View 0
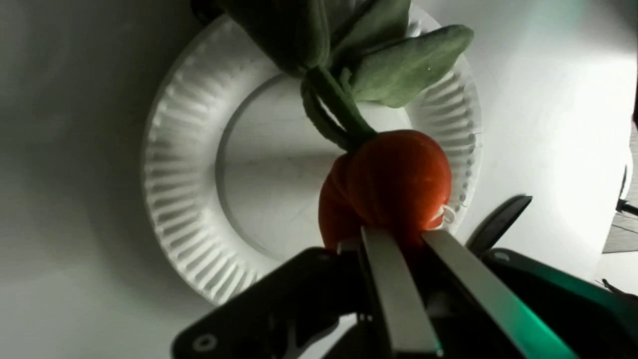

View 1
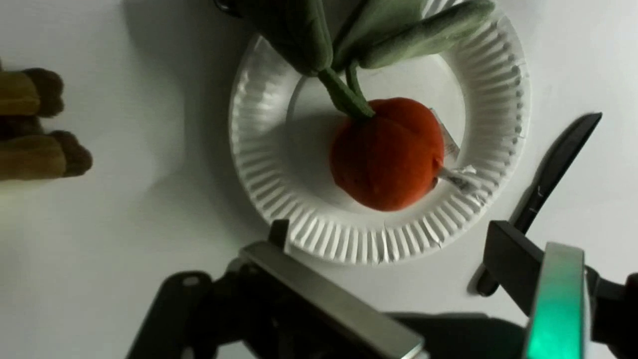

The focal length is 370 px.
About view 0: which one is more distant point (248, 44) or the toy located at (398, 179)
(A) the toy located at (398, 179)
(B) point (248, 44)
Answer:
B
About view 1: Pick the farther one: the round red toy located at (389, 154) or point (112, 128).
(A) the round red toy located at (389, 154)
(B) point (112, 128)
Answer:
B
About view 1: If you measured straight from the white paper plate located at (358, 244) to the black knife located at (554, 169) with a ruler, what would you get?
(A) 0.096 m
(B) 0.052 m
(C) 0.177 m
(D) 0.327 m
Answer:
C
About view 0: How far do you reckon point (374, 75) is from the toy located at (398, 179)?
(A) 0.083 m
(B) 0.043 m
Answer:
A
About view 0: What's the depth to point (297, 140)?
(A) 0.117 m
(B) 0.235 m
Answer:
B
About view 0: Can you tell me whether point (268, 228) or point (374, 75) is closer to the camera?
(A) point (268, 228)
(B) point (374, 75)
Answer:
B
